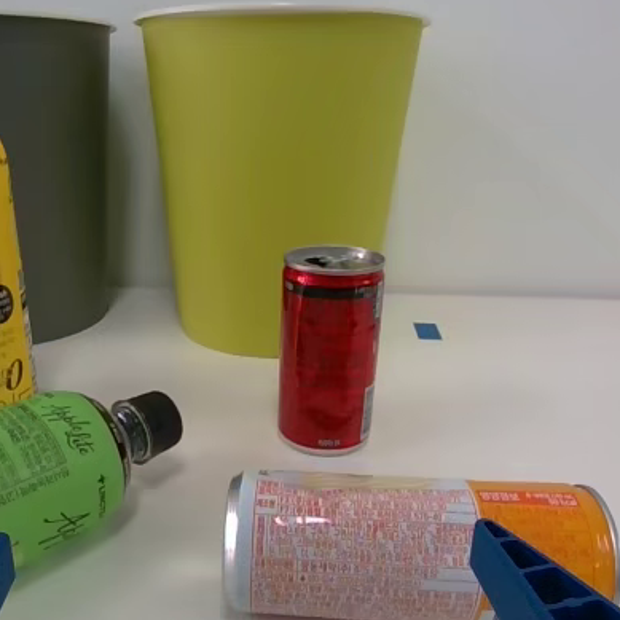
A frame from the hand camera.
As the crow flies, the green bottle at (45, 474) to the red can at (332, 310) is 15.2 cm.
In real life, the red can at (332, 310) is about 11.2 cm long.
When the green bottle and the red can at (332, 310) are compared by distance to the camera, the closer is the green bottle.
